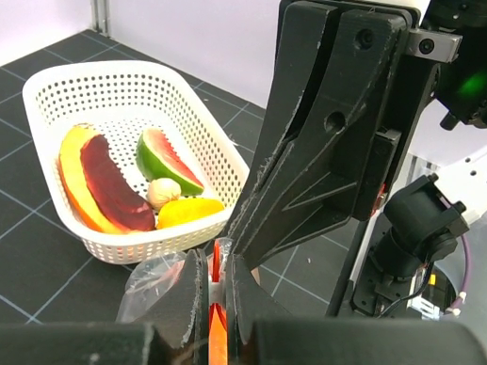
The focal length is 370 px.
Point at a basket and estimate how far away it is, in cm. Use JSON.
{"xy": [66, 85], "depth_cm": 57.0}
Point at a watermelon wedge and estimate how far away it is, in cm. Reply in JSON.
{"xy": [168, 160], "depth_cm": 54.0}
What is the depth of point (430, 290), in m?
0.53
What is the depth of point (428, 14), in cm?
19.6
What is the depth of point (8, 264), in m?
0.43
